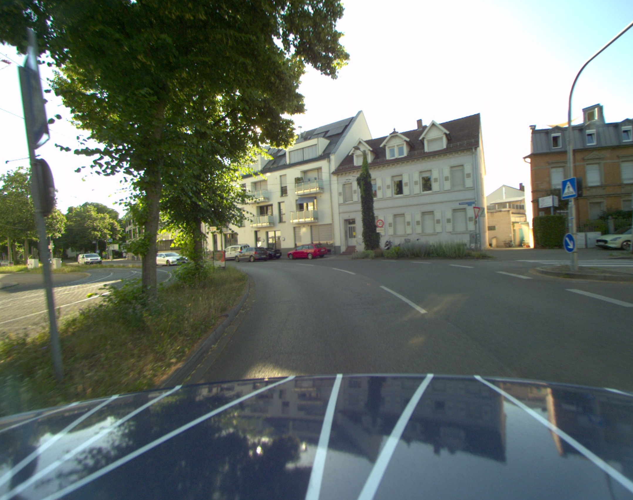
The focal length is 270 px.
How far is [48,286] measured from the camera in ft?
60.7

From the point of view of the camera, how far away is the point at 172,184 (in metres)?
6.48

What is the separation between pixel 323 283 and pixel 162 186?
18.9ft

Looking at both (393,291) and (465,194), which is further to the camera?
(465,194)

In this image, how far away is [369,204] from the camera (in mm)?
20261

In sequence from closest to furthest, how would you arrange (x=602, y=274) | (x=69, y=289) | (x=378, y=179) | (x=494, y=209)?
1. (x=602, y=274)
2. (x=69, y=289)
3. (x=378, y=179)
4. (x=494, y=209)

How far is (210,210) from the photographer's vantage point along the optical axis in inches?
417

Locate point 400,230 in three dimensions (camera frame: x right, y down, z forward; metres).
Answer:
(7.86, -1.79, 24.20)

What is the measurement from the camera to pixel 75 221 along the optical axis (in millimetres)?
84272

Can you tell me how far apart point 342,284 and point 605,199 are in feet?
83.6

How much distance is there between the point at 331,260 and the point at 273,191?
47.0ft

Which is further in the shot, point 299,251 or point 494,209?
point 494,209

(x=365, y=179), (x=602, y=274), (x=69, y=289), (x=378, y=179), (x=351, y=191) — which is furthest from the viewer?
(x=351, y=191)

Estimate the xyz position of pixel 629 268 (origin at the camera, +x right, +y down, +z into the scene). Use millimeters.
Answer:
(11439, 677, 8804)

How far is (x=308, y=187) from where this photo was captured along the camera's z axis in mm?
28257

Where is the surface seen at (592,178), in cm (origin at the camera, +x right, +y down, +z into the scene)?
(2289, -588, 2005)

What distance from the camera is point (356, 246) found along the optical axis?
2650 cm

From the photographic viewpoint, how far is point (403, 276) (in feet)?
33.1

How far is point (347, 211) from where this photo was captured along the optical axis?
88.2 feet

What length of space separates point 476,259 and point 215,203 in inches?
539

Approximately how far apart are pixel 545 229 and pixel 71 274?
40887mm

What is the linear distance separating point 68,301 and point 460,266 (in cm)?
1647
